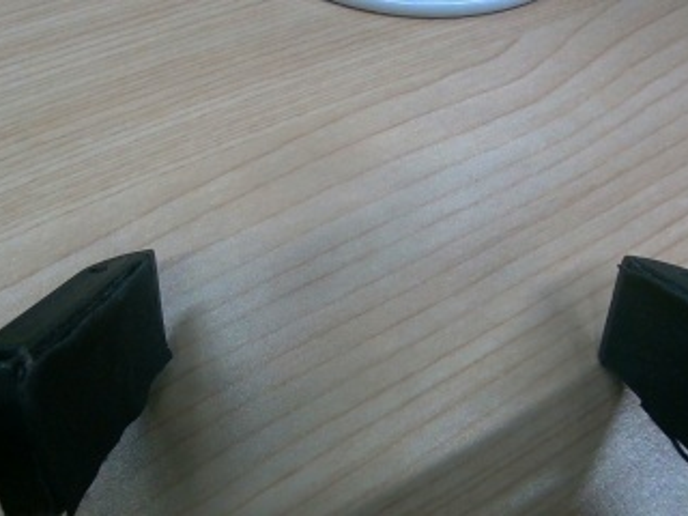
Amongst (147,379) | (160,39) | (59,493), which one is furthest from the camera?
(160,39)

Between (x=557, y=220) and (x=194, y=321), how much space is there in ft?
0.288

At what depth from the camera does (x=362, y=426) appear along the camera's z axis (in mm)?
93

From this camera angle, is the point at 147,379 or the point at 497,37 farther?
the point at 497,37

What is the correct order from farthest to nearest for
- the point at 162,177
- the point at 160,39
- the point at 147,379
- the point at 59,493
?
the point at 160,39 → the point at 162,177 → the point at 147,379 → the point at 59,493

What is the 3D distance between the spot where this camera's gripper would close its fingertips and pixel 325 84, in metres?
0.059

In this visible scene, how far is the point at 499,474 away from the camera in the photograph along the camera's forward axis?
3.54 inches

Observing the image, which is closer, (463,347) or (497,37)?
(463,347)

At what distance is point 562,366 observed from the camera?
99 millimetres

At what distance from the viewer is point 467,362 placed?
98 millimetres

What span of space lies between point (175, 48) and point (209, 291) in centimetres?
7.7

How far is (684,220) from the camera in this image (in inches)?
4.47

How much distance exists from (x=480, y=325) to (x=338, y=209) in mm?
42

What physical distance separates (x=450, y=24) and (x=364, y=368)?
106 mm

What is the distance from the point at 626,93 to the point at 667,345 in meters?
0.087

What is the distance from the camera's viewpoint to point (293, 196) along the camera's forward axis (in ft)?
0.374

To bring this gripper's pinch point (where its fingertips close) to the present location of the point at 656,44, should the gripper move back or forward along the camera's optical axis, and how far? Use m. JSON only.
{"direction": "forward", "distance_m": 0.025}

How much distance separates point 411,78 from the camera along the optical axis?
0.429 ft

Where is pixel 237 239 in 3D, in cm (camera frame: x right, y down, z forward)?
(-2.5, -0.4, 10.9)

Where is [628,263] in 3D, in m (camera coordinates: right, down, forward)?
(0.049, 0.001, 0.080)

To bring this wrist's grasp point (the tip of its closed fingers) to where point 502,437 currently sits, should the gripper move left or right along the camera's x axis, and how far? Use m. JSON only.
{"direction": "right", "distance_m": 0.023}

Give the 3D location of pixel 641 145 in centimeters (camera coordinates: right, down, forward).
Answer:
(7.8, -3.0, 12.3)

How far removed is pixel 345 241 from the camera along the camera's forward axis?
109 mm

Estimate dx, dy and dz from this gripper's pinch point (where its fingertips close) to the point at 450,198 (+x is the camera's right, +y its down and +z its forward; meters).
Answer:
(0.017, -0.022, 0.001)

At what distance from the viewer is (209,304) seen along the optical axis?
4.03 inches

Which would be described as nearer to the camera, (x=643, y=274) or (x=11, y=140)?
(x=643, y=274)
